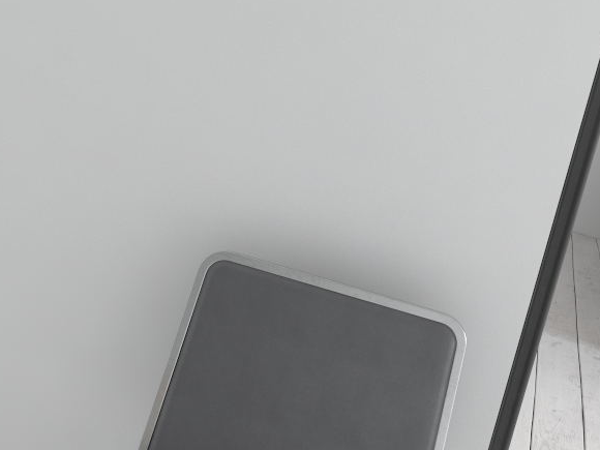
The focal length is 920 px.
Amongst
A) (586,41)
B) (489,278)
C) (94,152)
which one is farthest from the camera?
(94,152)

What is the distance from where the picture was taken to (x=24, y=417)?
169 cm

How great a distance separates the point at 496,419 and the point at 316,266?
0.38 metres

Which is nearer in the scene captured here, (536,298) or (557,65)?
(557,65)

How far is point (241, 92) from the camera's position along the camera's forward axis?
1466 millimetres

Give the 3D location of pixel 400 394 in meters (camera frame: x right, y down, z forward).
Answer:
(0.15, 0.25, 1.34)

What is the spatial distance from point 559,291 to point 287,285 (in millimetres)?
3561

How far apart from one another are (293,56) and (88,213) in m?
0.45

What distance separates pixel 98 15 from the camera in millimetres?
1507

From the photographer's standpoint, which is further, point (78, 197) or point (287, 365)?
point (78, 197)

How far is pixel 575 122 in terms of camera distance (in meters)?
1.33

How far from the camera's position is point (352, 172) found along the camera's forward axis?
1.44m

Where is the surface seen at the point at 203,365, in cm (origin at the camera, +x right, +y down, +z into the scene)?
(-15, 21, 140)

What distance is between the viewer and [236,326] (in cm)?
139

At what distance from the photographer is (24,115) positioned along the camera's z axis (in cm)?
158

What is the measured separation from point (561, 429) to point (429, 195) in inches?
73.3

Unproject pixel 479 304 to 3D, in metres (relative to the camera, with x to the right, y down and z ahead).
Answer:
(0.28, 0.12, 1.43)

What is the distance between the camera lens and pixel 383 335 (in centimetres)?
134

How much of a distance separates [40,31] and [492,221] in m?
0.80

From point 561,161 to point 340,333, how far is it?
42 centimetres

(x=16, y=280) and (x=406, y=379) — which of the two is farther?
(x=16, y=280)

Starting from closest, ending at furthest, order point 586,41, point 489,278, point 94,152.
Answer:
point 586,41, point 489,278, point 94,152

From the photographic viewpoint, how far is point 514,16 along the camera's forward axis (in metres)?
1.33
